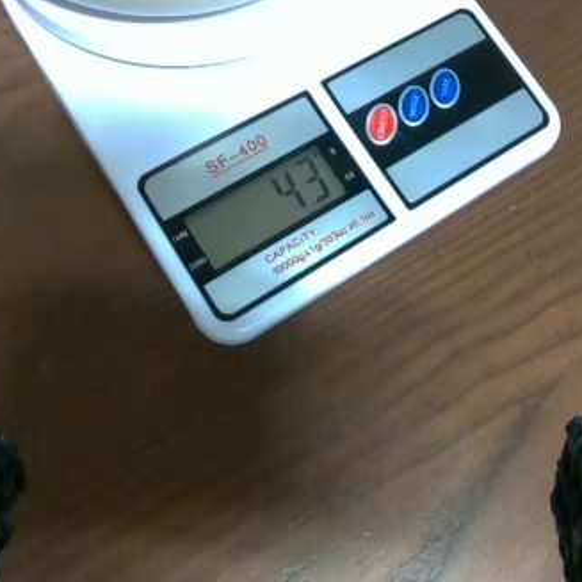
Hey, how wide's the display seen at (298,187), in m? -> 0.019 m
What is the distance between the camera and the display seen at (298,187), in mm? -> 191 mm
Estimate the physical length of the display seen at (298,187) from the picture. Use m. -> 0.051 m
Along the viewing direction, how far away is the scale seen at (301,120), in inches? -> 7.8 in
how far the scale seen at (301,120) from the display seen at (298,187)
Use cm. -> 2.5 cm
